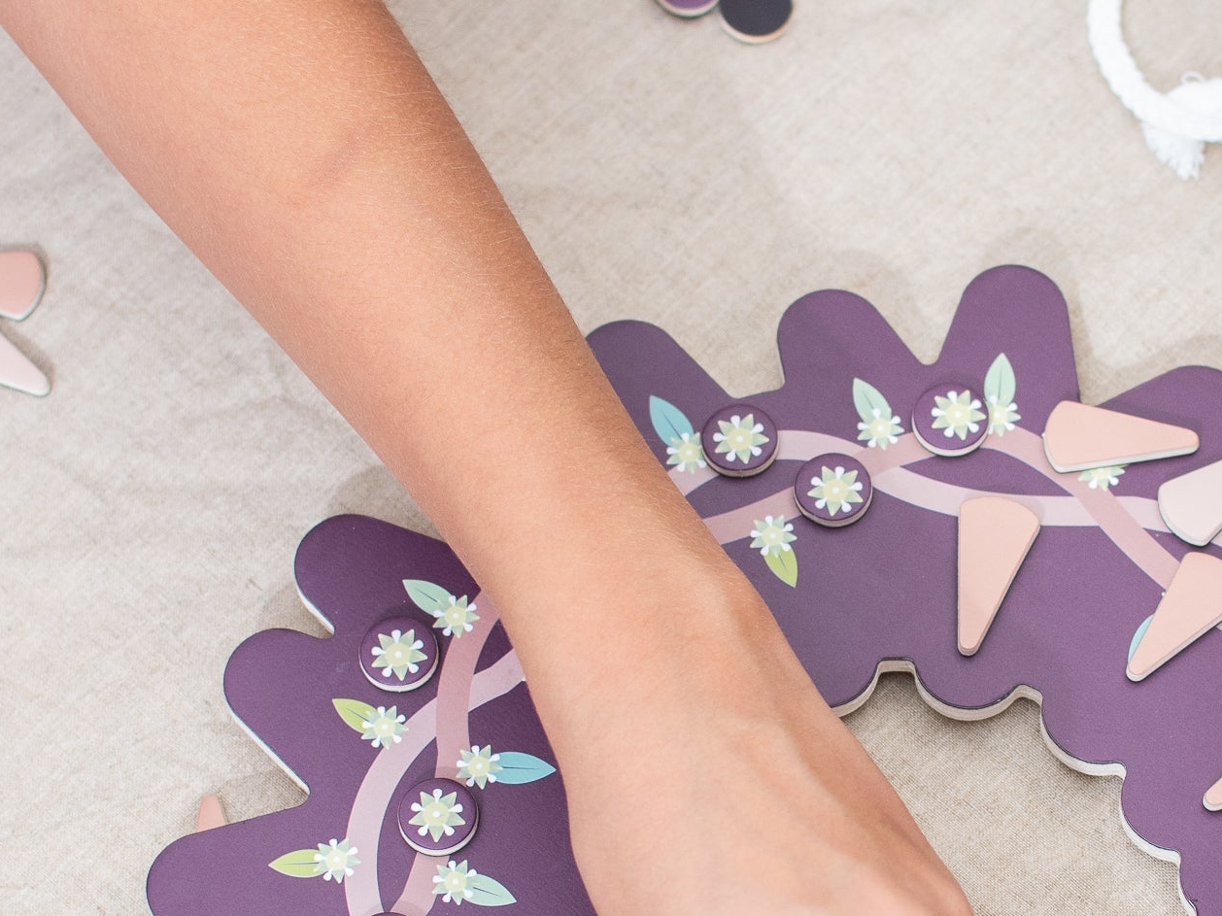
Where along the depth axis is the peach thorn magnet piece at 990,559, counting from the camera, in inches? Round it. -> Estimated at 20 inches.
